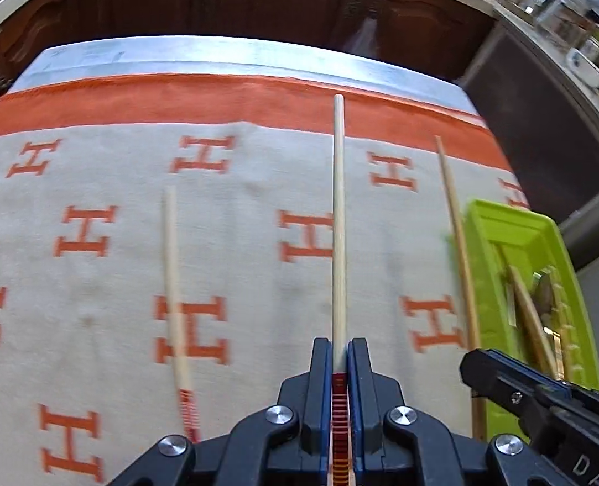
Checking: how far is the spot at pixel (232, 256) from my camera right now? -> That's 23.4 cm.
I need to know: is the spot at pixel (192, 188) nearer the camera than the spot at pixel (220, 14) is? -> Yes
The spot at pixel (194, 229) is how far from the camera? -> Approximately 23.9 cm.
